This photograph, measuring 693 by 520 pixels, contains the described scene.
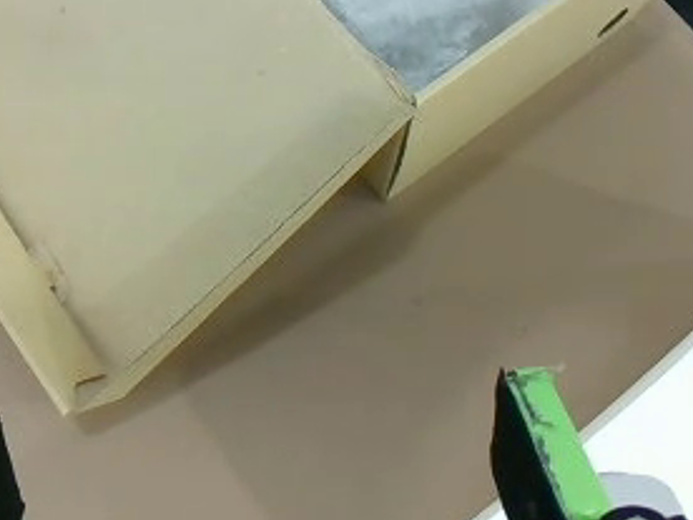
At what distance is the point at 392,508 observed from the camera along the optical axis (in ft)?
1.410

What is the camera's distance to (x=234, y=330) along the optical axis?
1.539 ft

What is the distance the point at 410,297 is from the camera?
471mm

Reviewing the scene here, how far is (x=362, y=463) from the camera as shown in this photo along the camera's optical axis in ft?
1.441

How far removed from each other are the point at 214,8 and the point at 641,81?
0.842ft

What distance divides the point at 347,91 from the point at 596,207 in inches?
6.82

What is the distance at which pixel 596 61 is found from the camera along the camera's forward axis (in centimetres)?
51.2

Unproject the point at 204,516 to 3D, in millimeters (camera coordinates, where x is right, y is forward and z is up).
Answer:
(-67, 433, -126)

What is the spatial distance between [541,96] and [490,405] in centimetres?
17.8

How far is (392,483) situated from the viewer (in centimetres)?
43.4

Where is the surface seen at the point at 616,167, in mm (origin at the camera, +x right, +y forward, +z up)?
(149, 487, 49)

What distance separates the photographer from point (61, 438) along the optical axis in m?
0.452

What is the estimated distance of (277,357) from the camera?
46.3 cm

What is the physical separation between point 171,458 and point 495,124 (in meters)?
0.249

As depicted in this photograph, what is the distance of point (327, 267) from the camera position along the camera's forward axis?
47.8 cm

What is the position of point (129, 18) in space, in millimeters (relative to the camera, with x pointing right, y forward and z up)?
(-101, 411, 113)

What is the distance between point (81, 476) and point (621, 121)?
348mm

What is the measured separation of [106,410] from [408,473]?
156mm
